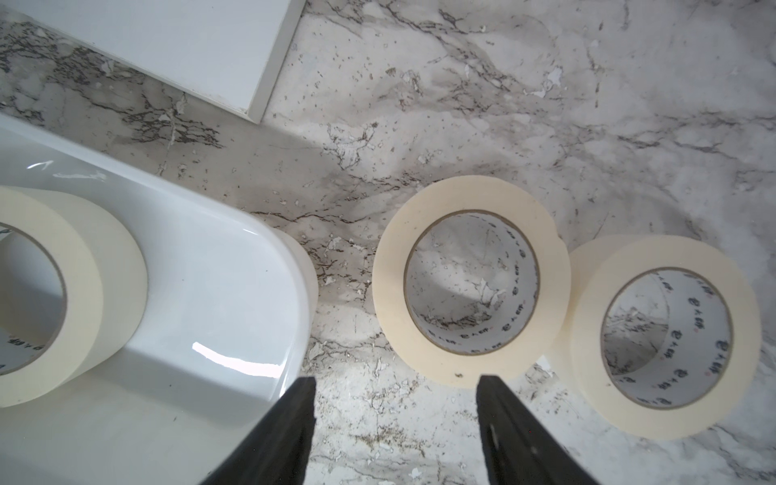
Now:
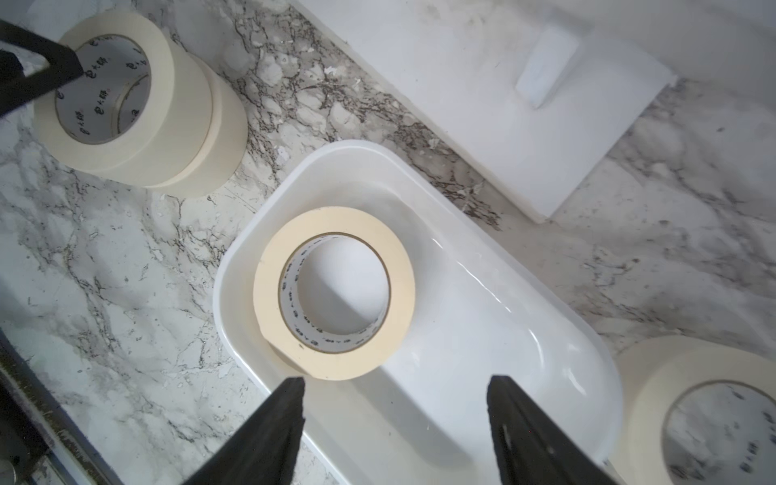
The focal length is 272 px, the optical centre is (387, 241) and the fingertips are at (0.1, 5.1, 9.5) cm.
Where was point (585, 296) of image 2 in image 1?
[335, 186]
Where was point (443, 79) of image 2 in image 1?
out of view
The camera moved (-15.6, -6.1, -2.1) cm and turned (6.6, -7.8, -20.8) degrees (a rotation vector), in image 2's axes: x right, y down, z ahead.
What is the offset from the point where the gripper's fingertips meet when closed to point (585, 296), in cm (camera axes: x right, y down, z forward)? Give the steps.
Match in image 1: (335, 186)
Lens distortion: small
With the camera's turn undone = (335, 186) rotated by (-6.6, 7.8, 20.8) degrees = (389, 210)
Shift in x = 389 − 585 = -196 px
Pixels from centre = 389 − 387 = 2 px
Depth = (focal length × move right − pixels from centre × move ahead) ÷ shift = (272 × (-15.6) − 2 × (-2.1)) ÷ (-196) = (-4243.2 − (-4.2)) ÷ (-196) = -4239 ÷ (-196) = 21.6 cm
Right of the camera ≈ 15.7 cm
Down from the camera ≈ 4.1 cm
Offset = (right, down, depth) − fingertips = (15.7, 4.1, 21.6) − (0.1, 5.1, 9.5) = (15.6, -1.0, 12.1) cm
Is that point where the fingertips would close? no
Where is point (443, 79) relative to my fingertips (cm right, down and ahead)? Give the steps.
Match in image 1: out of view, so can't triangulate
Estimated depth ≈ 22.8 cm
Right of the camera ≈ 4.7 cm
Down from the camera ≈ -12.6 cm
Offset = (right, down, depth) − fingertips = (4.7, -12.6, 22.8) − (0.1, 5.1, 9.5) = (4.6, -17.7, 13.3) cm
Is that point where the fingertips would close? no
